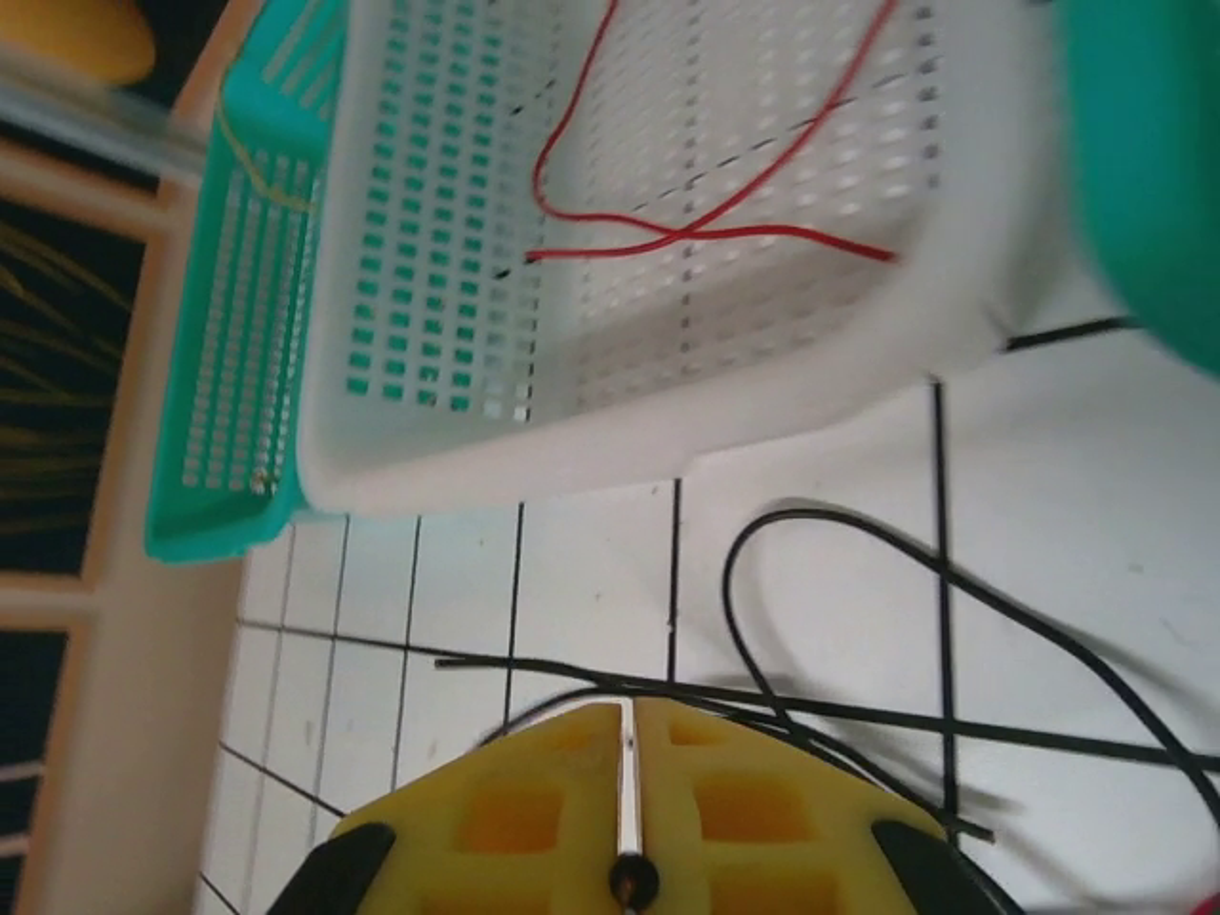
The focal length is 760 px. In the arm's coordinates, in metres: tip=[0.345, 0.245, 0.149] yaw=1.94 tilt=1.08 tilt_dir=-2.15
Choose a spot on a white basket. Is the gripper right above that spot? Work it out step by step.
White basket: at (557, 376)
Spot straight below the gripper: (1047, 729)
Error right in the picture ≈ -0.168 m
Error up in the picture ≈ 0.152 m
Picture right, in the arm's axes = (cos(yaw), sin(yaw)) = (cos(1.94), sin(1.94)) = (-0.361, 0.933)
Picture up, in the arm's axes = (-sin(yaw), cos(yaw)) = (-0.933, -0.361)
Move = error right × picture right + error up × picture up = -0.168 × (-0.361, 0.933) + 0.152 × (-0.933, -0.361) = (-0.081, -0.212) m
Target = tip + move = (0.345, 0.245) + (-0.081, -0.212) = (0.264, 0.033) m
Length of the move = √((-0.081)² + (-0.212)²) = 0.227 m
Lined up (within 0.02 m)? 0.227 ≥ 0.02, so no
